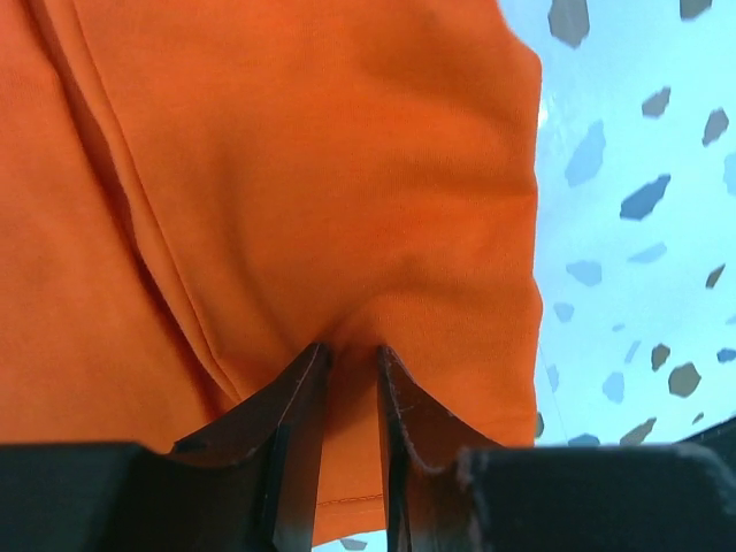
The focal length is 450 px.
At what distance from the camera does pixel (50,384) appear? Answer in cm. Pixel (50,384) sits about 14.5 centimetres away.
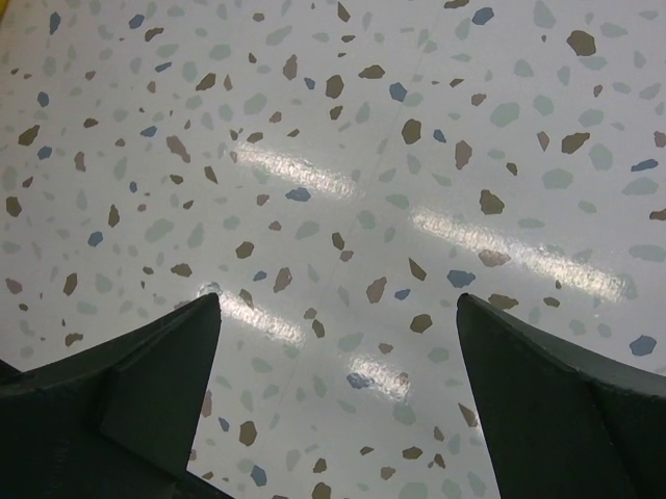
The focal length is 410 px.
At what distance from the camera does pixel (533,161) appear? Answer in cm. Pixel (533,161) sits about 28.2 centimetres away.
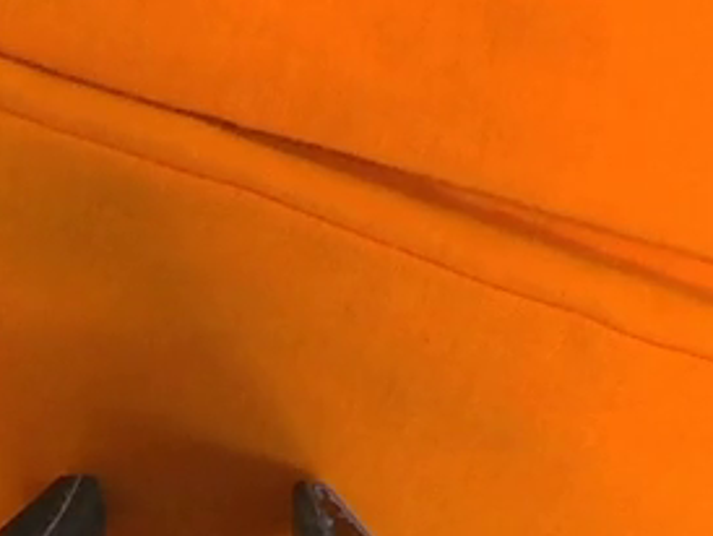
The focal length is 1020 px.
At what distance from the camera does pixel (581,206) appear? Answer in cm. Pixel (581,206) sits about 14.6 centimetres away.
